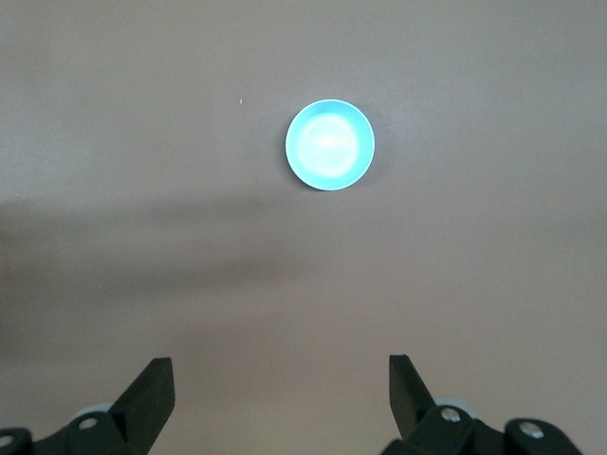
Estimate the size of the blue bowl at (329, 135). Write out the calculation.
Actual span ≈ 12.1 cm
Edges: (330, 100), (330, 190)
Span in pixels = 190 − 100 = 90 px
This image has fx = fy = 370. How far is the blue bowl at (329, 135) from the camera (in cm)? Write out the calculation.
Distance = focal length × actual span / span in pixels = 370 × 12.1 / 90 = 49.7 cm
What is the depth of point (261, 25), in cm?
50.0
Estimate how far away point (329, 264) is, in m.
0.565
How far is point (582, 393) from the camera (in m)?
0.614
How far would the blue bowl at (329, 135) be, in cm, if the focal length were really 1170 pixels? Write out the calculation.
Distance = focal length × actual span / span in pixels = 1170 × 12.1 / 90 = 157.3 cm
